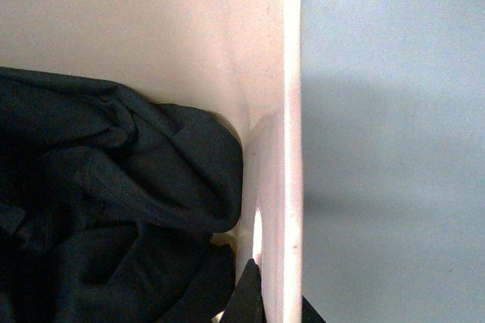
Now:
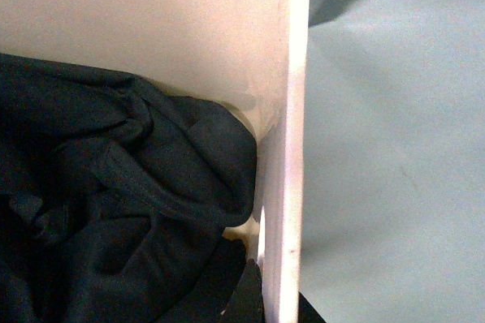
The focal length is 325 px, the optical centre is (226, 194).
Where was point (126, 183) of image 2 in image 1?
moved
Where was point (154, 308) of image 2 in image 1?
moved
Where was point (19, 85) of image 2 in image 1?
moved
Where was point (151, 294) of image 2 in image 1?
moved
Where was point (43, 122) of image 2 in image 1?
moved
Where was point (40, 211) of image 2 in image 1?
moved
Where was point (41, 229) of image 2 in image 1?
moved
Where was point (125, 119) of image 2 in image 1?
moved
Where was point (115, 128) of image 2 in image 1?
moved
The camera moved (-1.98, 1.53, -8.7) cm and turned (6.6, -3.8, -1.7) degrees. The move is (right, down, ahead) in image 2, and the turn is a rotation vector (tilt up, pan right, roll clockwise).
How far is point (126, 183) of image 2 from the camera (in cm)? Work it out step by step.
Same point in image 1: it moved, so can't triangulate
Estimated depth ≈ 19.8 cm
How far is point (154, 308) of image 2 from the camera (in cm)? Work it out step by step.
Same point in image 1: it moved, so can't triangulate
Estimated depth ≈ 17.4 cm
